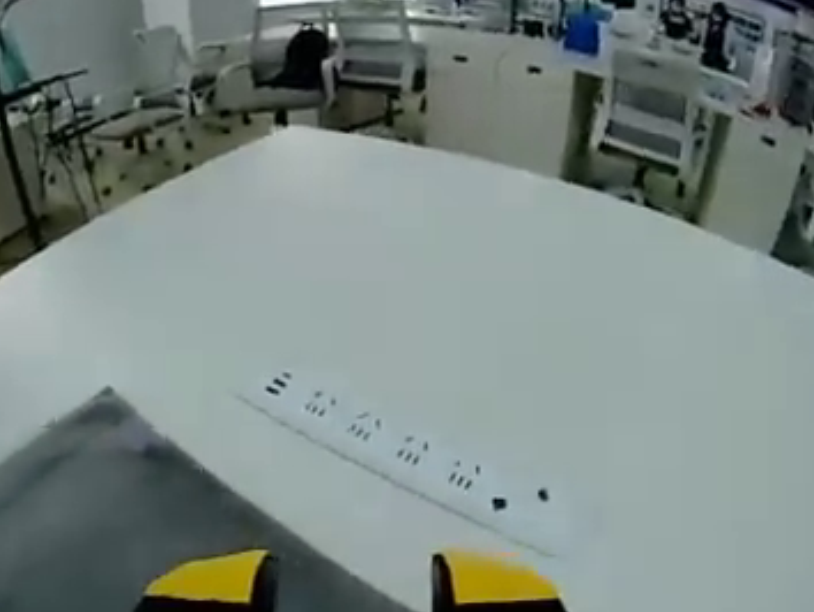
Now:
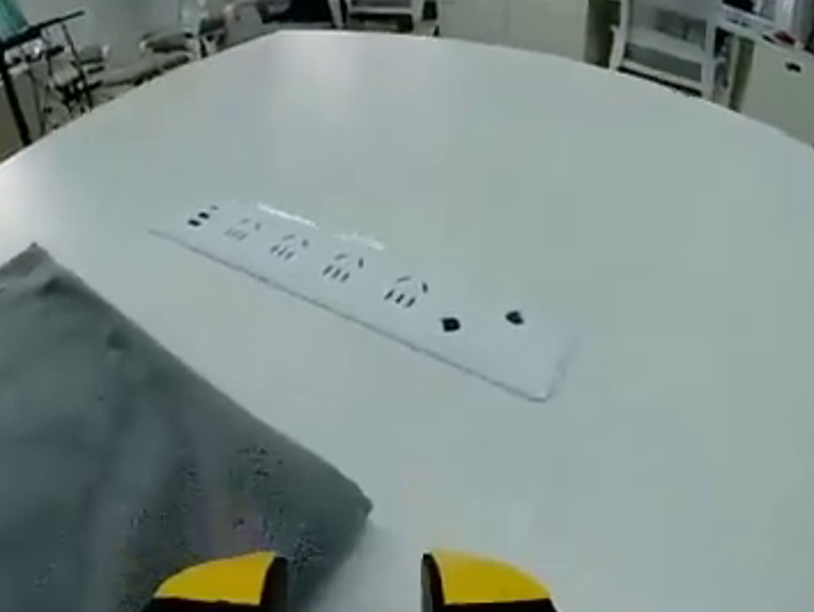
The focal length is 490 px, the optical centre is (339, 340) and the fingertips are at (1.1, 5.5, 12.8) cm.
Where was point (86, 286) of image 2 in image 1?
[176, 448]
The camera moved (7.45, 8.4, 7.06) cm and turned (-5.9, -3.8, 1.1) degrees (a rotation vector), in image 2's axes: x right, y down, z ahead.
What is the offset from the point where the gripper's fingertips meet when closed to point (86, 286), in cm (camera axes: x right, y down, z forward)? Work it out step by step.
In image 1: (176, 448)
Lens distortion: too large to triangulate
Depth by eye ≈ 28.4 cm
Right of the camera ≈ -16.3 cm
Down from the camera ≈ -3.5 cm
From the fingertips = (right, down, depth) - fingertips = (-16.3, -3.5, 28.4) - (1.1, 5.5, 12.8) = (-17.4, -9.0, 15.6) cm
Between the fingers? no
